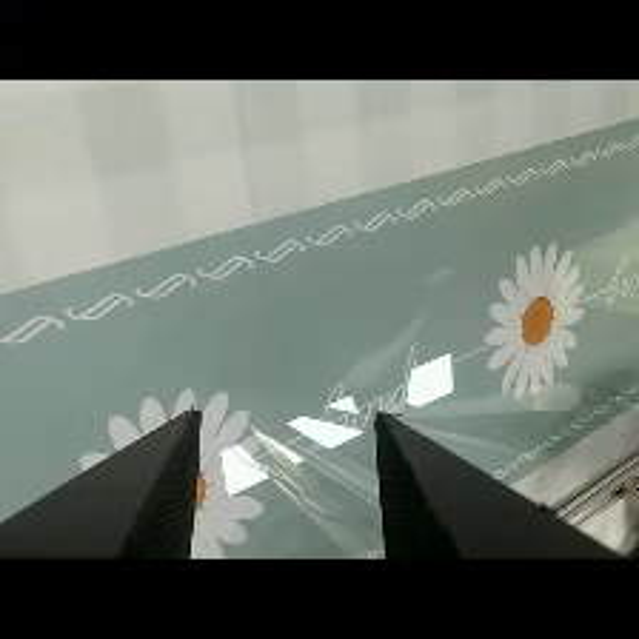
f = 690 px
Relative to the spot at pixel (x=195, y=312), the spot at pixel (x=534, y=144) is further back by 13 cm.
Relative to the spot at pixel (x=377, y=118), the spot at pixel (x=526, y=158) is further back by 8 cm.
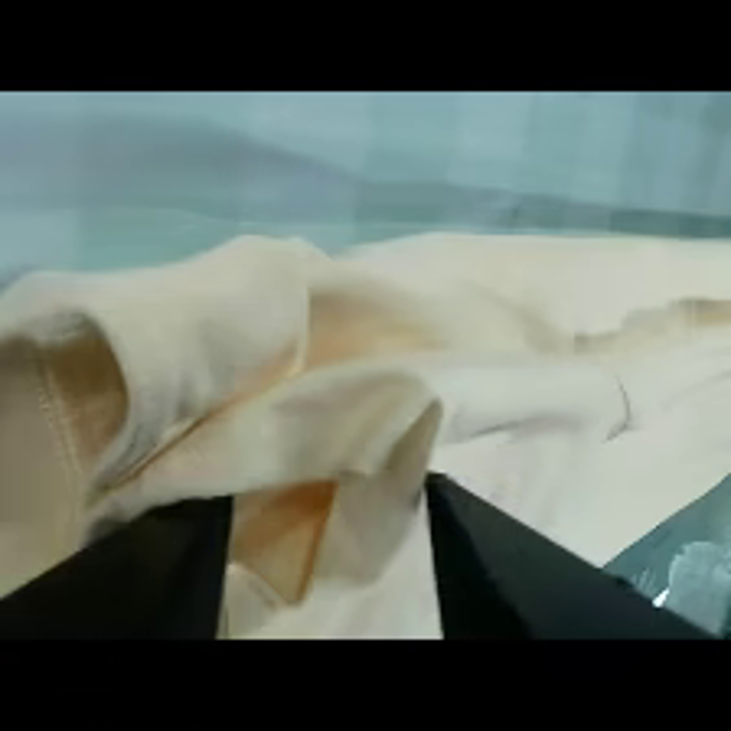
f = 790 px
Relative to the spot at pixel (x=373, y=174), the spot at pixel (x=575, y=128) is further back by 7 cm.
